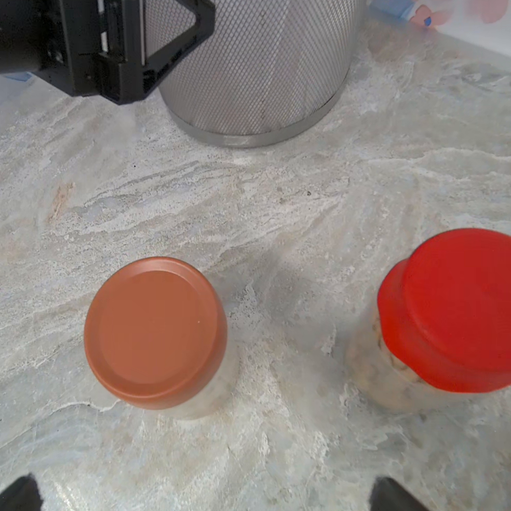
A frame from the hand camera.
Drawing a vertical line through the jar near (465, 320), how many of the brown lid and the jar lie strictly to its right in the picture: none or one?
none
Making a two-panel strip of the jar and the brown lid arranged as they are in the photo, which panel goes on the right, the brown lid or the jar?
the jar
